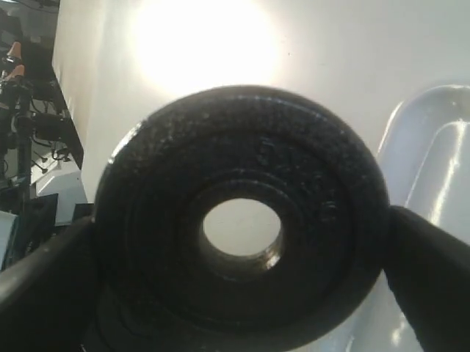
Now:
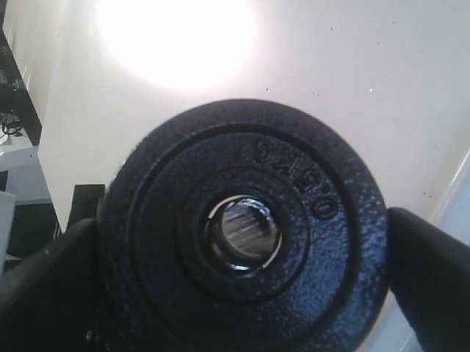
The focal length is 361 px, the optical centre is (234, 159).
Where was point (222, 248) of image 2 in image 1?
moved
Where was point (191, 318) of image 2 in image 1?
on the gripper
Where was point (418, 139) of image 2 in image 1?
hidden
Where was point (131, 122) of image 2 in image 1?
hidden
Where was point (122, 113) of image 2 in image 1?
hidden
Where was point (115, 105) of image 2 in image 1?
hidden
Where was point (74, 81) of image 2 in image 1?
[108, 108]
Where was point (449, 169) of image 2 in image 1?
hidden
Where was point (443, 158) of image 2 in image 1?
hidden
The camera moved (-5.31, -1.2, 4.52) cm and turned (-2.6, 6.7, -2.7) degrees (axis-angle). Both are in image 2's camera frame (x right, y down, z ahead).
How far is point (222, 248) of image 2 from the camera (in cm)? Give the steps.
Match in image 1: it moved, so can't triangulate
Estimated depth ≈ 9.1 cm
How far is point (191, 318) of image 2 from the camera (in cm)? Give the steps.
Match in image 1: it moves with the camera, so can't triangulate
Estimated depth ≈ 7.0 cm
